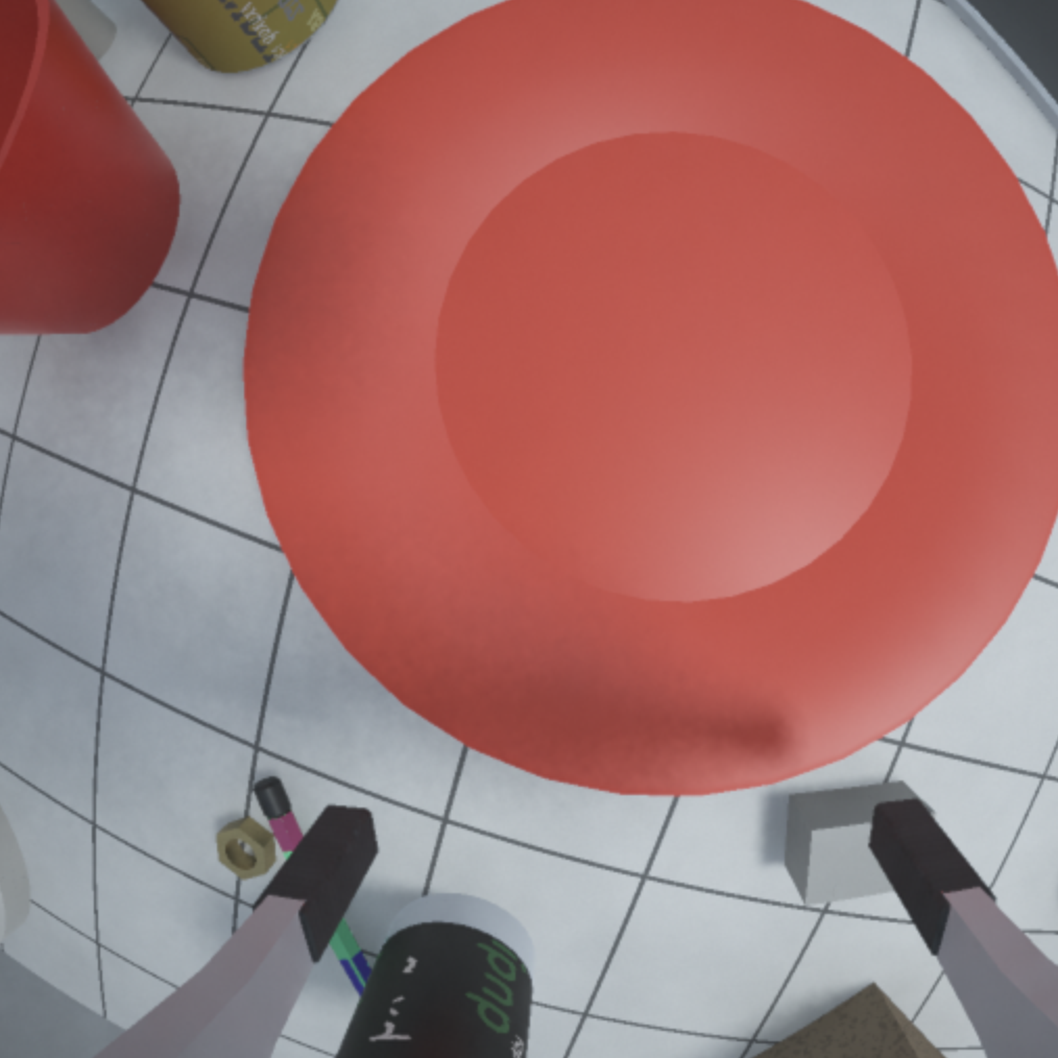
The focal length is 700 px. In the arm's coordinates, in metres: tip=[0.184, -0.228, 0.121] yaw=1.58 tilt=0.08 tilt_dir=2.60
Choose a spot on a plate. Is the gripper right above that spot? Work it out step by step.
Plate: pixel (660, 385)
Spot straight below the gripper: (615, 763)
Gap right in the picture ≈ 0.012 m
Gap up in the picture ≈ 0.090 m
Picture right, in the arm's axes = (cos(yaw), sin(yaw)) = (cos(1.58), sin(1.58)) = (-0.009, 1.000)
Picture up, in the arm's axes = (-sin(yaw), cos(yaw)) = (-1.000, -0.009)
Move = gap right · picture right + gap up · picture up = 0.012 · (-0.009, 1.000) + 0.090 · (-1.000, -0.009) = (-0.090, 0.011) m
Goal = tip + move = (0.184, -0.228) + (-0.090, 0.011) = (0.094, -0.217) m
Distance to move = √((-0.090)² + 0.011²) = 0.091 m
Lined up (within 0.02 m)? 0.091 ≥ 0.02, so no
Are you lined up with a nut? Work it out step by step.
Nut: pixel (238, 854)
Spot straight below the gripper: (615, 763)
Gap right in the picture ≈ -0.112 m
Gap up in the picture ≈ -0.041 m
Picture right, in the arm's axes = (cos(yaw), sin(yaw)) = (cos(1.58), sin(1.58)) = (-0.009, 1.000)
Picture up, in the arm's axes = (-sin(yaw), cos(yaw)) = (-1.000, -0.009)
Move = gap right · picture right + gap up · picture up = -0.112 · (-0.009, 1.000) + (-0.041) · (-1.000, -0.009) = (0.042, -0.112) m
Goal = tip + move = (0.184, -0.228) + (0.042, -0.112) = (0.226, -0.340) m
Distance to move = √(0.042² + (-0.112)²) = 0.120 m
Lined up (within 0.02 m)? 0.120 ≥ 0.02, so no
